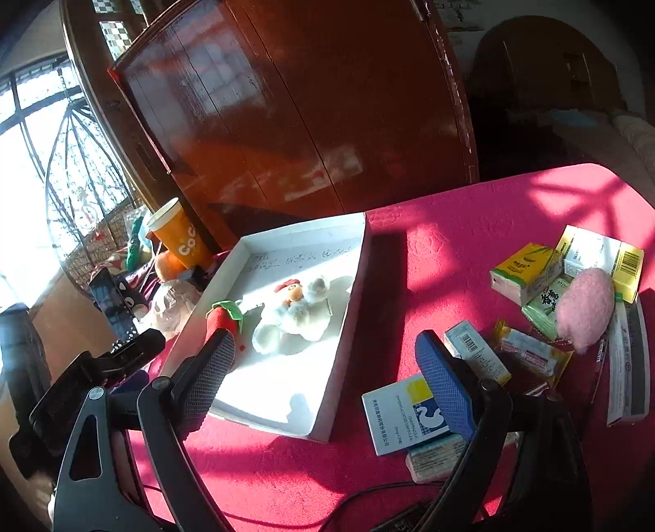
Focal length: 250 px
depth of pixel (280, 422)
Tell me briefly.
The depth of pixel (280, 422) is 21.8 cm.
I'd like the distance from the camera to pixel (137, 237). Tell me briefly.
Pixel (137, 237) is at a depth of 95.9 cm.
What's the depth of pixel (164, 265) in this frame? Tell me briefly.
The photo places pixel (164, 265) at a depth of 48.8 cm.
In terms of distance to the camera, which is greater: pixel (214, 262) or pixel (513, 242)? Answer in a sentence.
Looking at pixel (214, 262) and pixel (513, 242), the one further back is pixel (214, 262).
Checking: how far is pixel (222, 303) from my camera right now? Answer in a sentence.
In this image, the depth of pixel (222, 303) is roughly 32.5 cm.
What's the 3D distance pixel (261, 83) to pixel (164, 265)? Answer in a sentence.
In the real scene, pixel (261, 83) and pixel (164, 265) are separated by 42.7 cm, point to point.
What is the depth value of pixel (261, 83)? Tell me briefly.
By my estimate, pixel (261, 83) is 30.2 cm from the camera.
